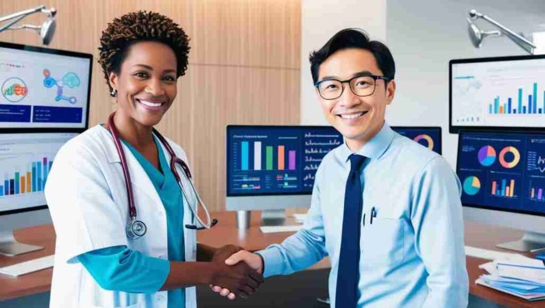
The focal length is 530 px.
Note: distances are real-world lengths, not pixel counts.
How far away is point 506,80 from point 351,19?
1.85 meters

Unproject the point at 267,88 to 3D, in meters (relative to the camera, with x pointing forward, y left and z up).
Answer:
(4.46, 0.04, 0.55)

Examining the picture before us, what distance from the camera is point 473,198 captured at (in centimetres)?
234

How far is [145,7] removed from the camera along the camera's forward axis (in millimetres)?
3900

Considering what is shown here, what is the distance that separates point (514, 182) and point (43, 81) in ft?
6.41

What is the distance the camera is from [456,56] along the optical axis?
420cm

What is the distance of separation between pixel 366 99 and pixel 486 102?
1246 mm

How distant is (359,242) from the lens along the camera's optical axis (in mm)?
1478

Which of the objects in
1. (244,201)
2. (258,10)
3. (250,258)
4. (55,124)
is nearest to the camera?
(250,258)

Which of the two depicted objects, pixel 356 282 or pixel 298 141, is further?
pixel 298 141

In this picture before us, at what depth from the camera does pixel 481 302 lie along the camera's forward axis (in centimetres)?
205

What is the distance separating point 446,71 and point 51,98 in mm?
2982

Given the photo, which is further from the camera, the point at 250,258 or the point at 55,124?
the point at 55,124

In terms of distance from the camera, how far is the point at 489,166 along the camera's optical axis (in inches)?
90.6

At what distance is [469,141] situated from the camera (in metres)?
2.39

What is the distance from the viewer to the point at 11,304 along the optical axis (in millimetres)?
2248

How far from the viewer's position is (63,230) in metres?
1.35

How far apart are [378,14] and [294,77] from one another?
102 centimetres

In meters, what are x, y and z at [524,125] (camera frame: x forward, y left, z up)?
(2.37, -1.12, 0.13)

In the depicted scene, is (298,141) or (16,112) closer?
(16,112)

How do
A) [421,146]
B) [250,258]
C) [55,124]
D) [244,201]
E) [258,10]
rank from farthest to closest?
1. [258,10]
2. [244,201]
3. [55,124]
4. [250,258]
5. [421,146]

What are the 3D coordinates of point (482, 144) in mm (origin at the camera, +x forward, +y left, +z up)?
(2338, -918, 42)

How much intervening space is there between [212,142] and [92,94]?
3.26 feet
